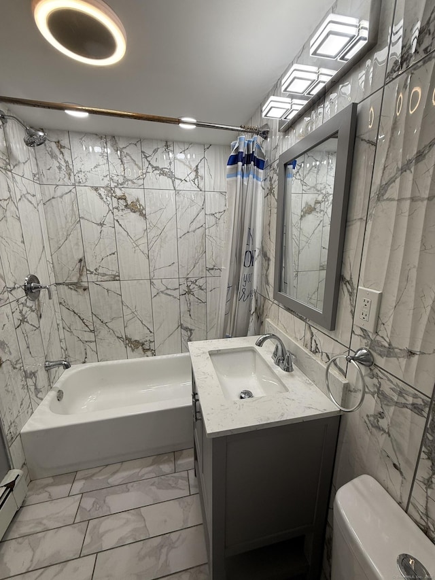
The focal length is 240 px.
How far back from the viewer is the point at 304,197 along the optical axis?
1164mm

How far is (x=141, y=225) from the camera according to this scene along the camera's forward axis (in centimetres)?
216

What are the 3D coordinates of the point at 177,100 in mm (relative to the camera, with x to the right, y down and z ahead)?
(-255, -1214, 1520)

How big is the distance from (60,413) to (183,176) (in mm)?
2239

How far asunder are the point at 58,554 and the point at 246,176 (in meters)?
2.32

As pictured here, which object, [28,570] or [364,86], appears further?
[28,570]

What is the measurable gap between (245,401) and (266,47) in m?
1.57

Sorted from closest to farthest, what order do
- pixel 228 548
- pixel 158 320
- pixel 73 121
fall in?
pixel 228 548, pixel 73 121, pixel 158 320

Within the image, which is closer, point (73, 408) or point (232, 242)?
point (232, 242)

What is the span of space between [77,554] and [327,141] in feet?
7.34

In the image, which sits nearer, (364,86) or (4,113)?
(364,86)

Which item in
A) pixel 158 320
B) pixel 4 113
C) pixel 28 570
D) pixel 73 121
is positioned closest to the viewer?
pixel 28 570

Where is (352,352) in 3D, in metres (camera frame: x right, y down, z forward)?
(0.50, 0.23, 0.87)

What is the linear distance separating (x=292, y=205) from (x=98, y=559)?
2.03 meters

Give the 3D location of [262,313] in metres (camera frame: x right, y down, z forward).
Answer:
(0.33, 0.17, 1.72)

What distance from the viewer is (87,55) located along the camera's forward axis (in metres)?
1.04

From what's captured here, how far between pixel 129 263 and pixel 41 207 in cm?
82

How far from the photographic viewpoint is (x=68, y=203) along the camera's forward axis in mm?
2018

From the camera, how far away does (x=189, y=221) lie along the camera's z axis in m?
2.25

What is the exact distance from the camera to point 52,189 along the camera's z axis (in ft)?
6.51

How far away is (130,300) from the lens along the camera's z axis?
7.45 feet

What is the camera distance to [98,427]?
161 cm

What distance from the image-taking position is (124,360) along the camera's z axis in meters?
2.36
